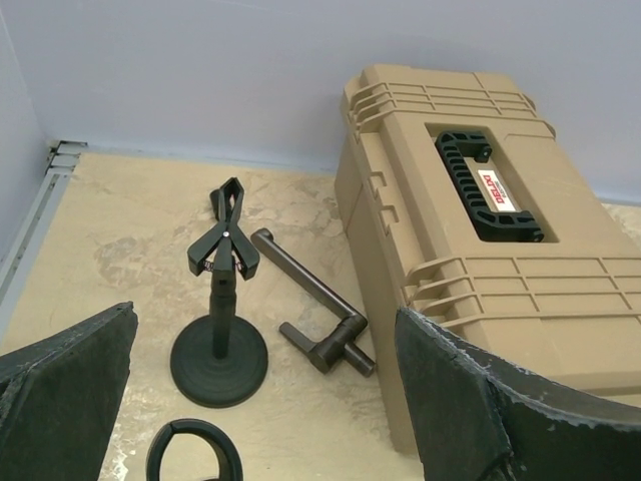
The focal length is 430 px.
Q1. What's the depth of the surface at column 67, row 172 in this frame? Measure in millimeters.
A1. The depth at the surface at column 67, row 172 is 628 mm.

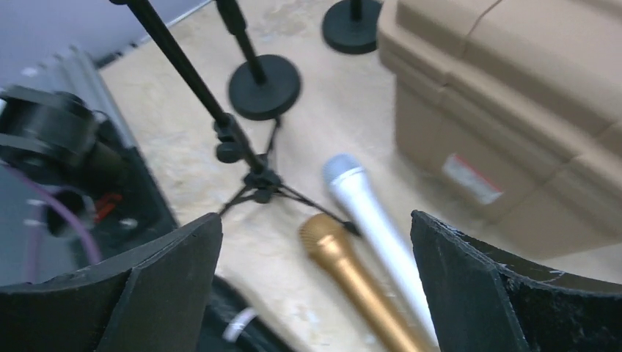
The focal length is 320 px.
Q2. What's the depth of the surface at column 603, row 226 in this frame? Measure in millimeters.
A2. The depth at the surface at column 603, row 226 is 200 mm.

